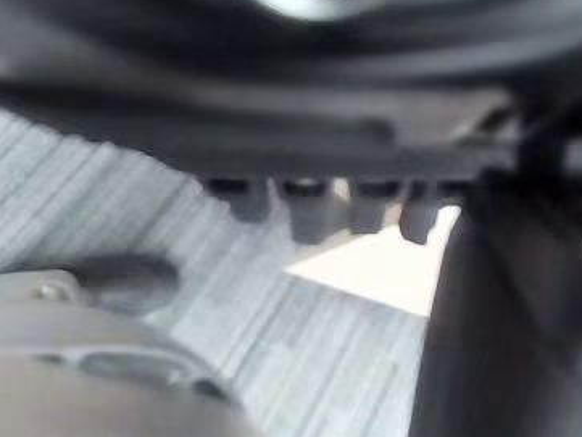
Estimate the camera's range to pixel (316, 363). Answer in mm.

604

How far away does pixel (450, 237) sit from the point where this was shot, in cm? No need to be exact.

7

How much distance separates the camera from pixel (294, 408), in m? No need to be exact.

0.58

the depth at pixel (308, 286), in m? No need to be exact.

0.62

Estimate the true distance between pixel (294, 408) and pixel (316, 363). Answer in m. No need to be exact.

0.06

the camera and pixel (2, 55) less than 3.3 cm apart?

nope

